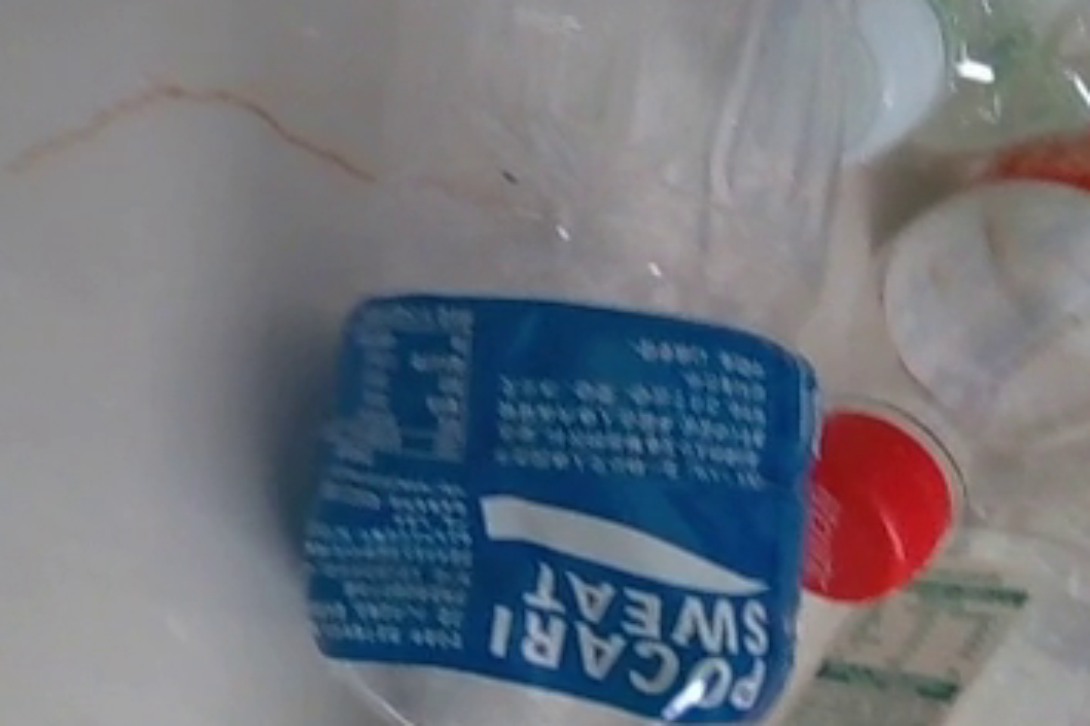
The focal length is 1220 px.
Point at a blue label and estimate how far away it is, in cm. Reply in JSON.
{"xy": [566, 498], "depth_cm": 13.8}
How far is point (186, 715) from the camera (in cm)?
16.7
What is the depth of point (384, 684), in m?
0.149
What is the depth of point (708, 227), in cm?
14.9
